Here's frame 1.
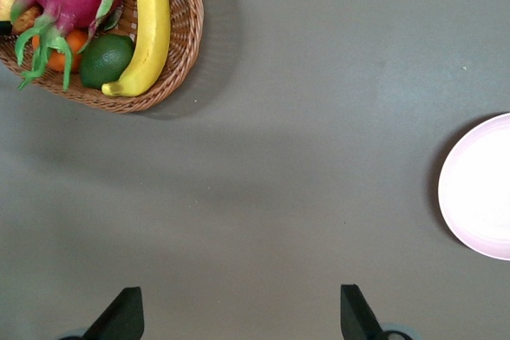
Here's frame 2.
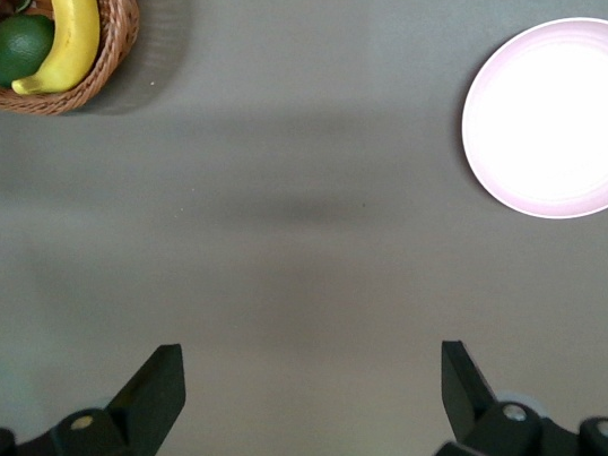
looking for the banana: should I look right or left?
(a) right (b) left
(b)

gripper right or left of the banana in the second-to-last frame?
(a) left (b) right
(b)

